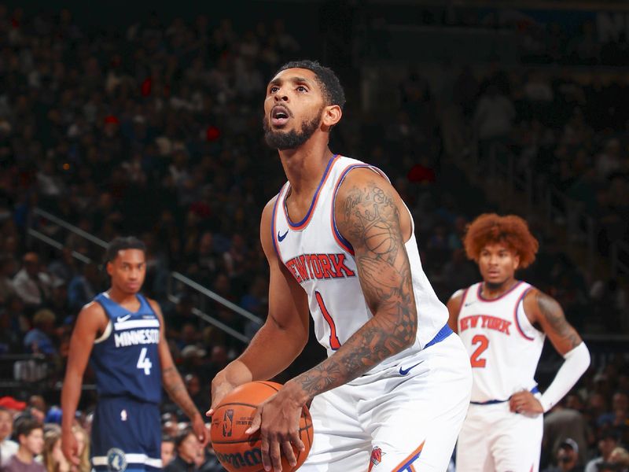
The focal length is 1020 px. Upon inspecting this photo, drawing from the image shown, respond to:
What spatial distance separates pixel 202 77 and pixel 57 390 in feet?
22.8

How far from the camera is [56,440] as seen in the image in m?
7.30

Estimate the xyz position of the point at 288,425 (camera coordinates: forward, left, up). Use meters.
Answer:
(3.09, 0.08, -0.57)

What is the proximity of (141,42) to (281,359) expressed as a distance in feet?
39.5

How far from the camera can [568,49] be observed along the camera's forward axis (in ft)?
57.3

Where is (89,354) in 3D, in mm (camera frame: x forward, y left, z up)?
(6227, 1374, -722)

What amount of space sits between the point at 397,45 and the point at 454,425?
14.1 meters

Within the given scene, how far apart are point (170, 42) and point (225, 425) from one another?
12.9 m

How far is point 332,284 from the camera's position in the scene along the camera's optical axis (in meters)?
3.66

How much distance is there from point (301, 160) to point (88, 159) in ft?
30.8

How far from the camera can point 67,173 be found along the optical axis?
12664 millimetres

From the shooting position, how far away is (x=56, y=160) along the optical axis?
41.7ft

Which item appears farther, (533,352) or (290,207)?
(533,352)

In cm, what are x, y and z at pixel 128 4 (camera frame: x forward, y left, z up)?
(1681, 306, 381)

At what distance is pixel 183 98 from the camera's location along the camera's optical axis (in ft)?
47.4

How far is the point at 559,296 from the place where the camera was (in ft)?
39.8

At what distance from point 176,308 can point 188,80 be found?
4.80 m

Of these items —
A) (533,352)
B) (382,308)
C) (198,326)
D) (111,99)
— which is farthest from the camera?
(111,99)

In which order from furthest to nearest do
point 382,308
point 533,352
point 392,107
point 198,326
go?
point 392,107, point 198,326, point 533,352, point 382,308

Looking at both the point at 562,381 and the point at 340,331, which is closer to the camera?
the point at 340,331

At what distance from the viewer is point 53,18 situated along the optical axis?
15320 millimetres

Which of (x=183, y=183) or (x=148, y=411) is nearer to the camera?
(x=148, y=411)

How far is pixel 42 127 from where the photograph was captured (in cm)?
1323
